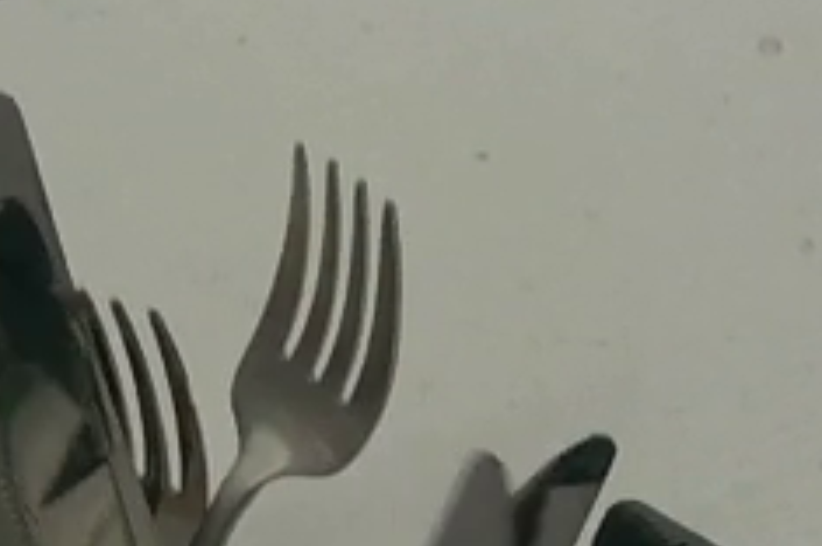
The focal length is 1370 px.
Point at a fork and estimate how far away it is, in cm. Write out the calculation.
Location: (309, 397)
Opposite edges: (241, 371), (382, 410)
Size in the image = √((382 − 241)² + (410 − 371)²) = 146 px
Physical size ≈ 2.4 cm
Distance from the camera = focal length × physical size / size in the image = 1370 × 2.4 / 146 = 22.5 cm
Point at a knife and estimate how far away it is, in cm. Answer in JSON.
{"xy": [75, 502], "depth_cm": 20.8}
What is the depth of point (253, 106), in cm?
47.0
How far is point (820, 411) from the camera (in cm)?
35.4
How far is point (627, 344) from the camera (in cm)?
37.9
